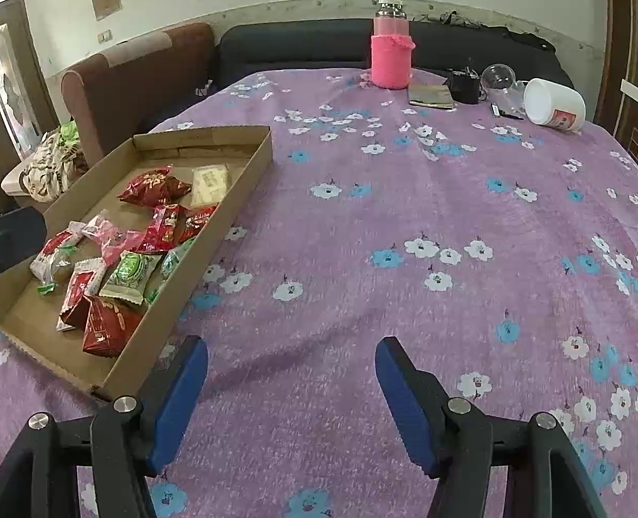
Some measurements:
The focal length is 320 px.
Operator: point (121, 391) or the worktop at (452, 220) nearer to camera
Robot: point (121, 391)
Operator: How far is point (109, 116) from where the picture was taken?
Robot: 104.4 centimetres
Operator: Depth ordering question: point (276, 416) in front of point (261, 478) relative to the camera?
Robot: no
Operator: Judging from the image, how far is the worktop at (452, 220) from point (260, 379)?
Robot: 19.9 centimetres
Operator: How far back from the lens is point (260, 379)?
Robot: 16.5 centimetres
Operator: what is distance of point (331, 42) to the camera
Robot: 125.8 centimetres
